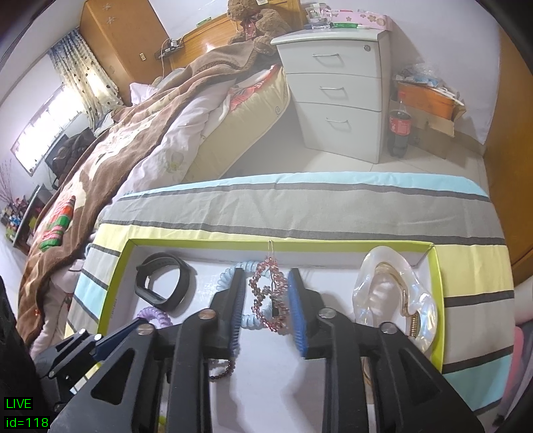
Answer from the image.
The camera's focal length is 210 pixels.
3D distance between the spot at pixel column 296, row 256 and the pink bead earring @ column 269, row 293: 33 mm.
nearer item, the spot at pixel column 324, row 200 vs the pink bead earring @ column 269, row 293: The pink bead earring @ column 269, row 293.
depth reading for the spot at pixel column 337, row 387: 42 mm.
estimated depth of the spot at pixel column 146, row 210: 262 mm.
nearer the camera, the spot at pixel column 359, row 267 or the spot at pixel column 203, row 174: The spot at pixel column 359, row 267.
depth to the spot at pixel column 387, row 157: 797 mm.
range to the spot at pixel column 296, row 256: 143 mm.
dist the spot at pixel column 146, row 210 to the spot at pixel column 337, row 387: 300 mm.
